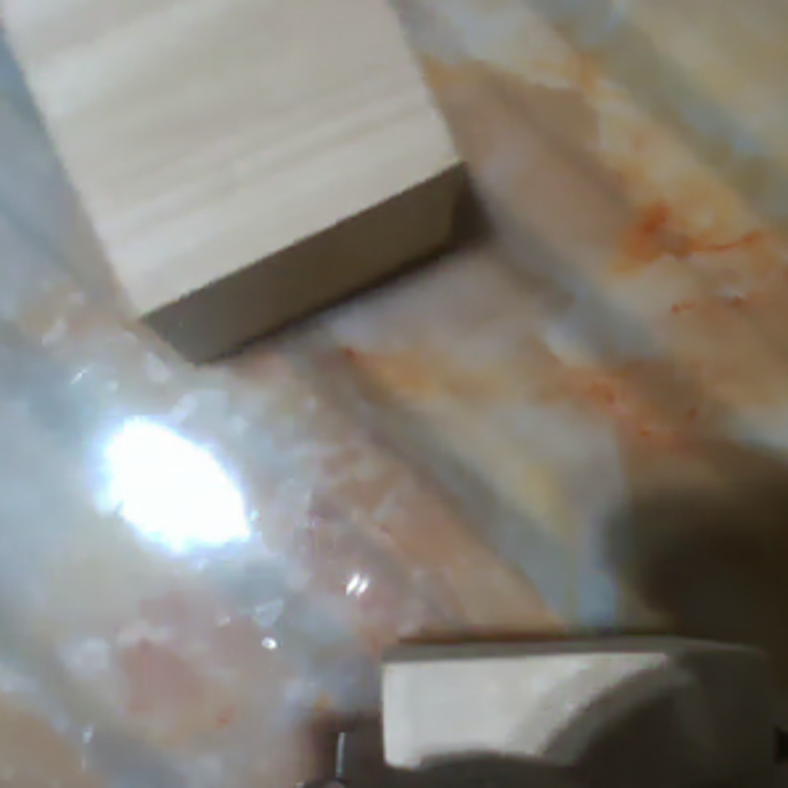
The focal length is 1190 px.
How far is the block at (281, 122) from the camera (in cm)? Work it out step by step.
Physical span: about 6.1 cm
Edges: (72, 187), (421, 79)
Span in pixels = sqrt((421 - 72)^2 + (187 - 79)^2) = 365 px
Distance = focal length * physical span / span in pixels = 1190 * 6.1 / 365 = 19.9 cm
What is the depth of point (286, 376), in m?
0.256
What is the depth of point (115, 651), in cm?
25.4
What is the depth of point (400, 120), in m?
0.198
